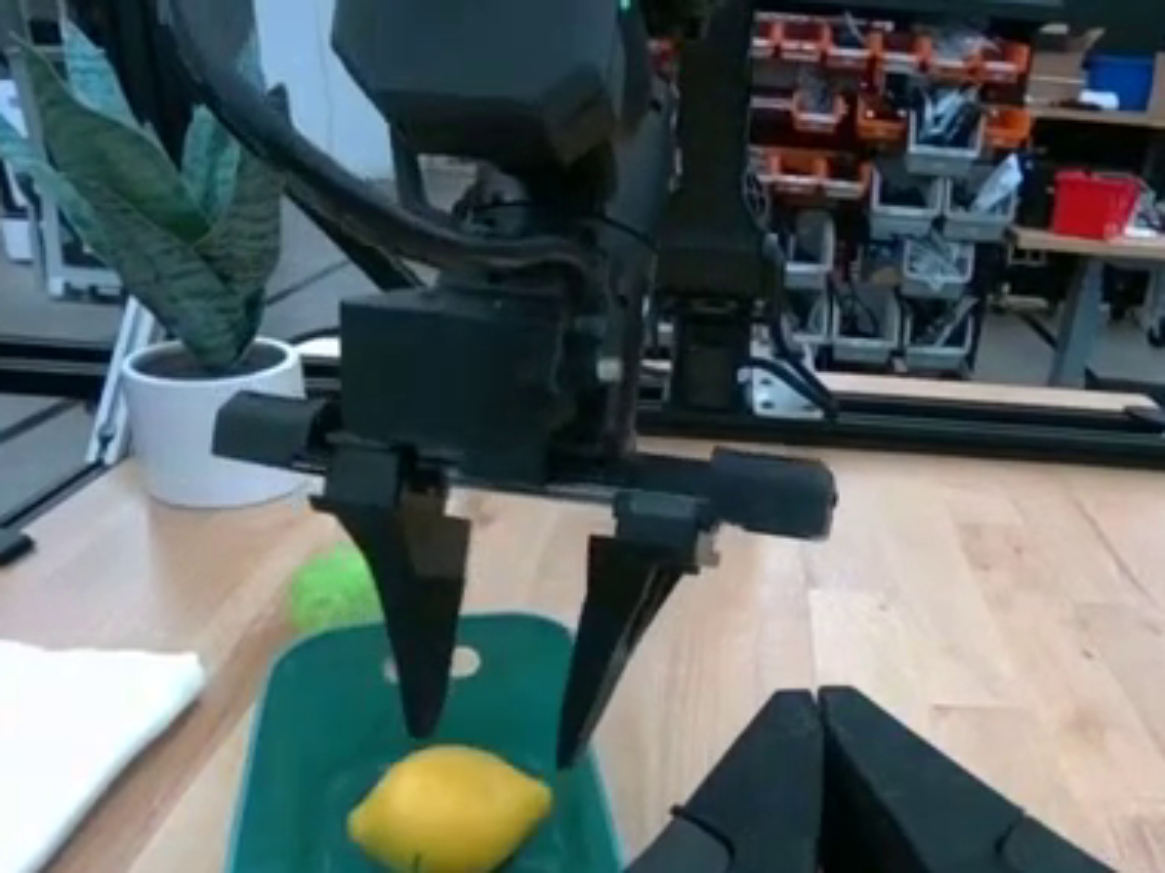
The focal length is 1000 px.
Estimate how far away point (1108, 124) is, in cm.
364.7
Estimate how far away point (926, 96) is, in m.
2.147
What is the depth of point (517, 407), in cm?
23.2
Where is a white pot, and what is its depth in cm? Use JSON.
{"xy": [173, 401], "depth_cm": 54.1}
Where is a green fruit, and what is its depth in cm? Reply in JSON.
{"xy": [330, 594], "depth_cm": 43.3}
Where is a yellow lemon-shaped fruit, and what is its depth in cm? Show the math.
Pixel: (447, 816)
Endpoints: (402, 870), (495, 756)
Apparent size = sqrt((495 - 402)**2 + (870 - 756)**2) = 147 px
True size ~ 4.5 cm
Depth = focal length * true size / apparent size = 1000 * 4.5 / 147 = 30.6 cm
